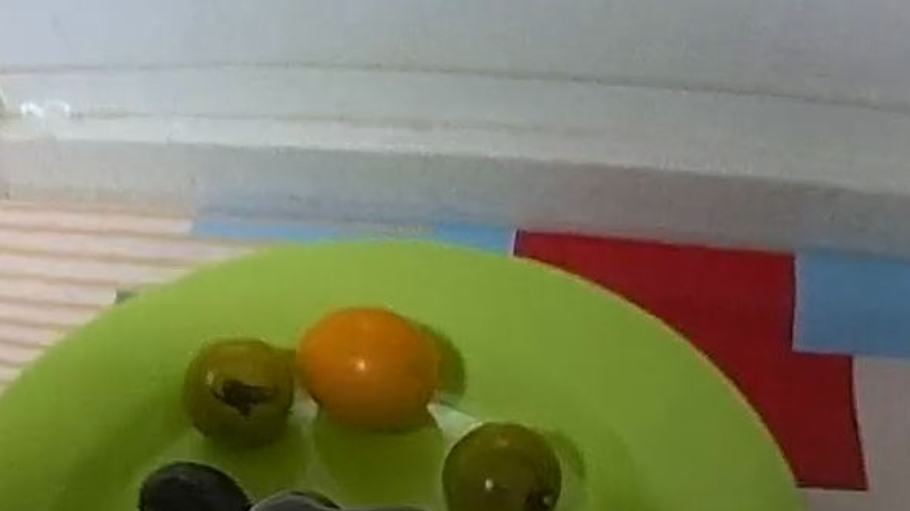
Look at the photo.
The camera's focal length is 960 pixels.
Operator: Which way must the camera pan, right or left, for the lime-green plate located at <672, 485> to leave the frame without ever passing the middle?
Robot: left
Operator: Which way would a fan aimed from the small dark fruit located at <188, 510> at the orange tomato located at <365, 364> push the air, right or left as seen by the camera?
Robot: right
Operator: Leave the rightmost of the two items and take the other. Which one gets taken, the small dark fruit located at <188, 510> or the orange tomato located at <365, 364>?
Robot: the small dark fruit
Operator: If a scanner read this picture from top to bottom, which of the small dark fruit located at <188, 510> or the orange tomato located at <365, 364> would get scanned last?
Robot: the small dark fruit
